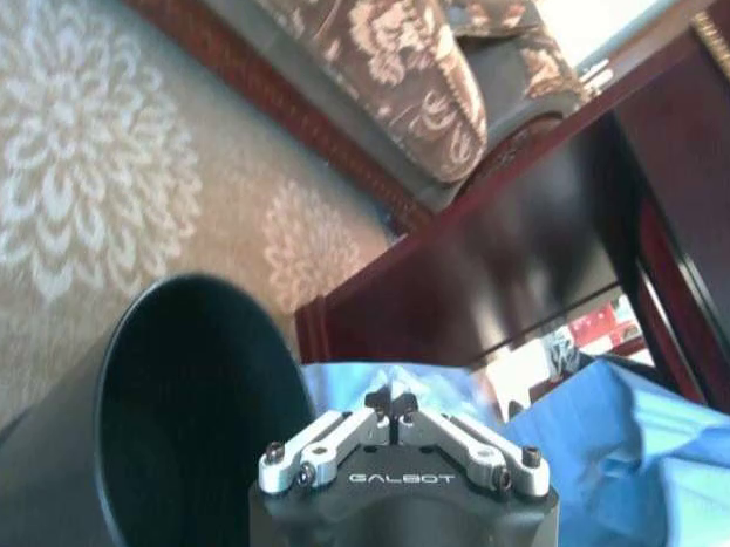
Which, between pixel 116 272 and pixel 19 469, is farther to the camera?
pixel 116 272

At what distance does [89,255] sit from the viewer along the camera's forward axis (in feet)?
1.770

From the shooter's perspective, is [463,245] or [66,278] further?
[463,245]

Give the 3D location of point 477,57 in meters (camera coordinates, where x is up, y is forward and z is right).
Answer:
(0.522, 1.224, 0.362)

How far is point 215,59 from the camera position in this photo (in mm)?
747

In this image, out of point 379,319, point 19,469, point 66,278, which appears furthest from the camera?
point 379,319

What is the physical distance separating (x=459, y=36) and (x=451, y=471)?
1.218m

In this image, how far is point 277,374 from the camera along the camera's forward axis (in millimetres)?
438

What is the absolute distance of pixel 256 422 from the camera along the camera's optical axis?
1.520ft

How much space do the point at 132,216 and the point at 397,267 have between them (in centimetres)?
46.2

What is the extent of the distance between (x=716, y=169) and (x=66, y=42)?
3.236ft

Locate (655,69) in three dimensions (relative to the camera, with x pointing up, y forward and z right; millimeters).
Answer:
(232, 569, 441)

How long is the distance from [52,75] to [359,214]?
2.788 feet

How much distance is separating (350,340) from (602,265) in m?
0.652

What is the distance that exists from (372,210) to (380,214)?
58 millimetres

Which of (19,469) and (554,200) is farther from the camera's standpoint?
(554,200)

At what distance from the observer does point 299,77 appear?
856mm

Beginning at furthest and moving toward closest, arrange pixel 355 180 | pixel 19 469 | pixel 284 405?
pixel 355 180, pixel 284 405, pixel 19 469

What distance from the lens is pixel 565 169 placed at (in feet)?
2.161

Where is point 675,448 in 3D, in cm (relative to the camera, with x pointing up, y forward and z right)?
(-15.4, 43.9, 36.5)

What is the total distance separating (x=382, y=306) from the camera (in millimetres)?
828

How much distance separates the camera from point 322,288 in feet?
3.205

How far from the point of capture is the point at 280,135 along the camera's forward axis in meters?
1.044
